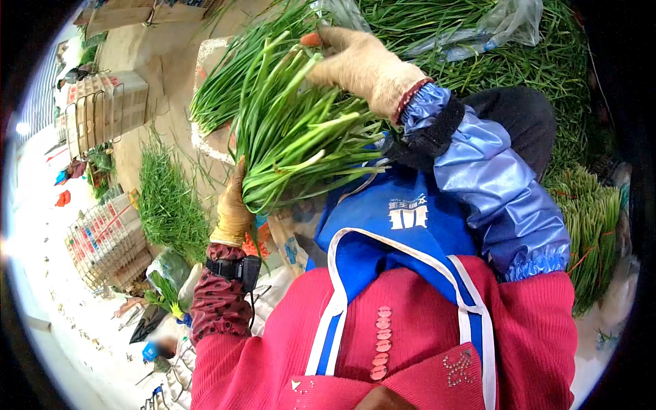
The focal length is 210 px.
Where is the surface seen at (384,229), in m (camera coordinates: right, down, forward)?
(0.071, 0.024, 0.250)

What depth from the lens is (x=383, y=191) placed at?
30.4cm

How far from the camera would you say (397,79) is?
15.1 cm

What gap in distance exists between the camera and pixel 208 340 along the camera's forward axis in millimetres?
232

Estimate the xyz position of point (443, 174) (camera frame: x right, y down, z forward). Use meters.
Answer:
(0.119, -0.036, 0.188)

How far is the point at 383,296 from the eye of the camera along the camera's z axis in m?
0.174

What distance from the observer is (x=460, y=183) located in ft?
0.579

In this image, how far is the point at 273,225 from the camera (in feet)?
1.315

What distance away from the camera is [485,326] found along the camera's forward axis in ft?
0.331

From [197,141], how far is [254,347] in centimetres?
74.2

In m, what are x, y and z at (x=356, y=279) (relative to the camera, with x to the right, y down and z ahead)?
(0.024, 0.056, 0.164)

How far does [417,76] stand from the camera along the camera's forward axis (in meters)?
0.153

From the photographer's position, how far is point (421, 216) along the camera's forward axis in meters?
0.239

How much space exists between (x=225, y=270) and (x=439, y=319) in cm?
34.1
